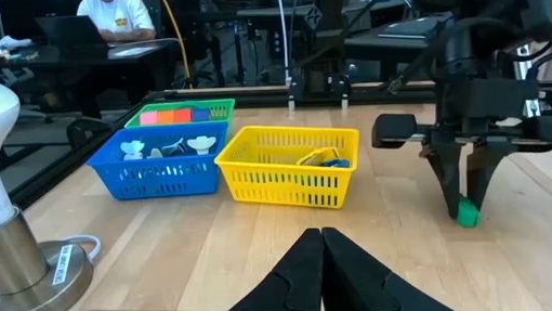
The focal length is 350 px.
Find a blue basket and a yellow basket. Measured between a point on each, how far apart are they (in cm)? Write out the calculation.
Blue basket: pixel (185, 175), depth ≈ 40.8 cm
Yellow basket: pixel (262, 153), depth ≈ 48.3 cm
Difference across the image ≈ 9.0 cm
Depth difference = 48.3 - 40.8 = 7.5 cm
Distance = sqrt(difference across the image^2 + depth difference^2) = sqrt(9.0^2 + 7.5^2) = 11.7 cm
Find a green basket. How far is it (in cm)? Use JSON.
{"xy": [221, 106], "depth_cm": 58.6}
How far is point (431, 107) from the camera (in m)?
0.670
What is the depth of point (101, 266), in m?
0.323
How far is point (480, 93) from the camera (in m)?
0.286
